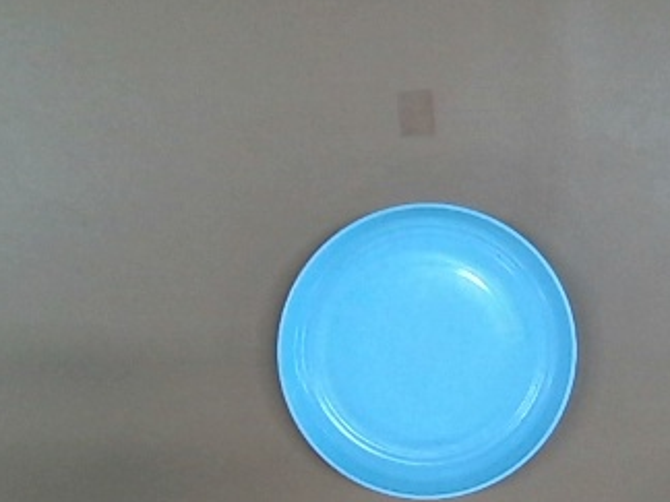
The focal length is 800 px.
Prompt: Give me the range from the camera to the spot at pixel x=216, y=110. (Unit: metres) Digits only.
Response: 0.554

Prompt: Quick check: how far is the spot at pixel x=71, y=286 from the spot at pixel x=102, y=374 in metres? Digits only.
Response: 0.064

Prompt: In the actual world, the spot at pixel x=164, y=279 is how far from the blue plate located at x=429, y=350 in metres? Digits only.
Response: 0.186

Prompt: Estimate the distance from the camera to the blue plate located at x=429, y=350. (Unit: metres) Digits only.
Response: 0.543

